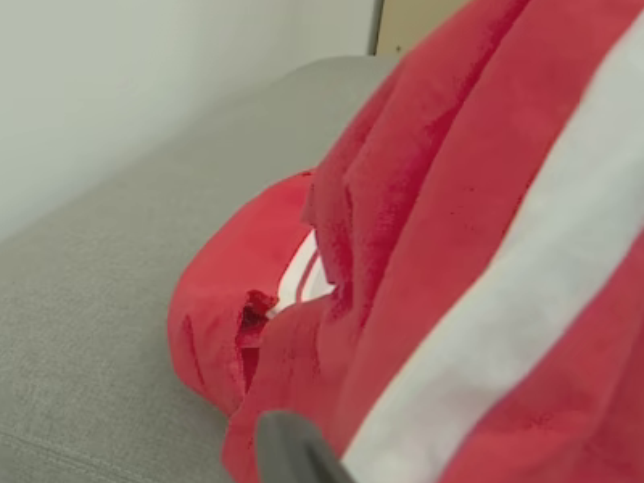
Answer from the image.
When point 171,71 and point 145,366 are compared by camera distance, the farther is point 171,71.
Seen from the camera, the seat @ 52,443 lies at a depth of 15.7 in.
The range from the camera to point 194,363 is 15.3 in.
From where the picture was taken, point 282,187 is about 19.6 in away.
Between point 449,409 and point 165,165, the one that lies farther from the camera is point 165,165.
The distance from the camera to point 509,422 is 7.3 in.
